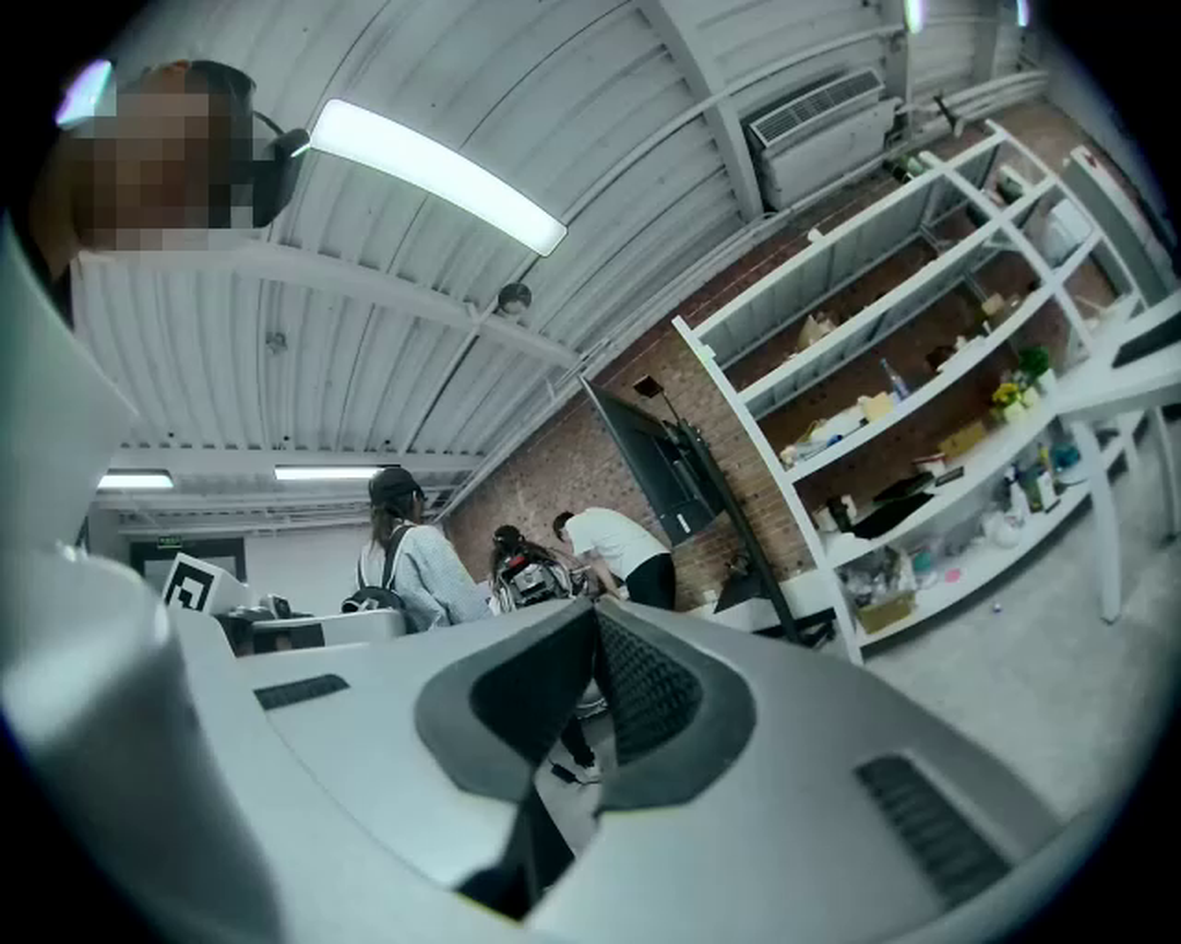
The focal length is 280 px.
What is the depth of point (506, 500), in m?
3.311
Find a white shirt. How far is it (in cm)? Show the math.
Position in the image: (604, 531)
Edge pixels: (605, 561), (628, 519)
Apparent size = sqrt((628 - 605)^2 + (561 - 519)^2) = 48 px
Real size: about 29.8 cm
Depth = focal length * real size / apparent size = 280 * 29.8 / 48 = 173.8 cm
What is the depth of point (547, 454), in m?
2.895
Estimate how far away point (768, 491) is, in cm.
169.0
